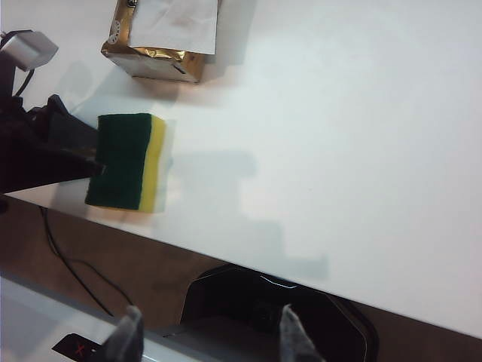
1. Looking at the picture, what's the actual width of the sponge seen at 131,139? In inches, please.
2.8
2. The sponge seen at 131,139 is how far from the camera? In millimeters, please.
368
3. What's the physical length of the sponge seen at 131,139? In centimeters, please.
10.2
